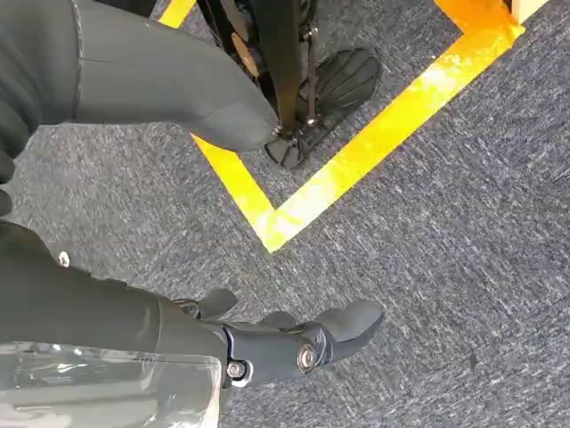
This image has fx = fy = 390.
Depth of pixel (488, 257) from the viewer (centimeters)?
Approx. 56.0 centimeters.

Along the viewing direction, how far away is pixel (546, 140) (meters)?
Approx. 0.525 meters.

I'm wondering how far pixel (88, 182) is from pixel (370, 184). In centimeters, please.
Approx. 74.8 centimeters.

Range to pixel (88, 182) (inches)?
Approx. 39.3 inches.

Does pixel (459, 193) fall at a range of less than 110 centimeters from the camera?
Yes.

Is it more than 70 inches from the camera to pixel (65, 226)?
No.

